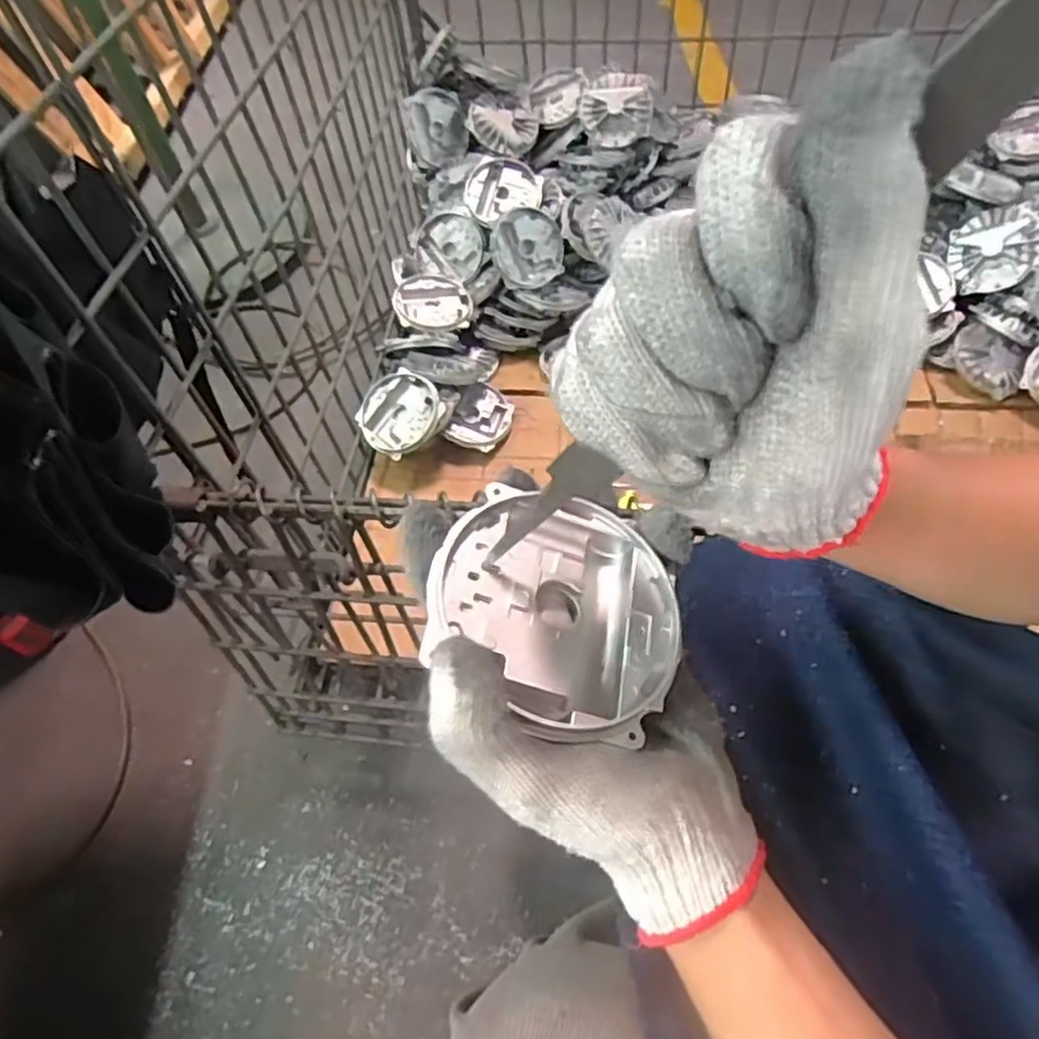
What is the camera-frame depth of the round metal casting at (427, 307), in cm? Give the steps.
Edges: (391, 303), (473, 303)
Real size across the line of sight ≈ 12.0 cm
Size in pixels = 473 - 391 = 82 px
Focal length ≈ 700 px
Distance = focal length * real size / size in pixels = 700 * 12.0 / 82 = 102.4 cm
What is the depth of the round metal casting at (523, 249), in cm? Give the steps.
Edges: (528, 208), (528, 290)
Real size across the line of sight ≈ 12.0 cm
Size in pixels = 290 - 208 = 82 px
Distance = focal length * real size / size in pixels = 700 * 12.0 / 82 = 102.4 cm
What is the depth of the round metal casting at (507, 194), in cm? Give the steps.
Edges: (463, 192), (542, 192)
Real size across the line of sight ≈ 12.0 cm
Size in pixels = 542 - 463 = 79 px
Distance = focal length * real size / size in pixels = 700 * 12.0 / 79 = 106.3 cm
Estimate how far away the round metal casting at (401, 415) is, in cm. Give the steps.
Edges: (367, 445), (433, 383)
Real size across the line of sight ≈ 12.1 cm
Size in pixels = sqrt((433 - 367)^2 + (445 - 383)^2) = 91 px
Distance = focal length * real size / size in pixels = 700 * 12.1 / 91 = 93.1 cm
